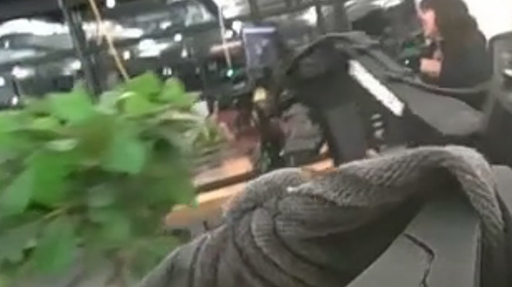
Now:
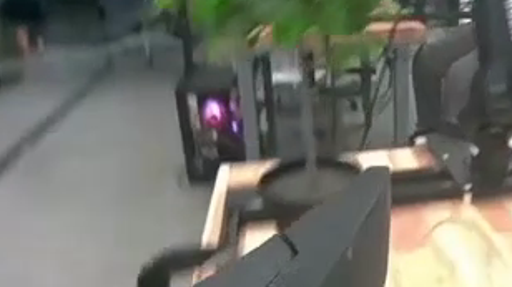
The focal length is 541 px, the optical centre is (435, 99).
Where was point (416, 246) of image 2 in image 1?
out of view
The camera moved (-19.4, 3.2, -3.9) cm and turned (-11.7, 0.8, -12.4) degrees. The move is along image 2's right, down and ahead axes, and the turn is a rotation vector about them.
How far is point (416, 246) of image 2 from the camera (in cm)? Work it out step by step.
Same point in image 1: out of view, so can't triangulate
Depth by eye ~ 66.2 cm
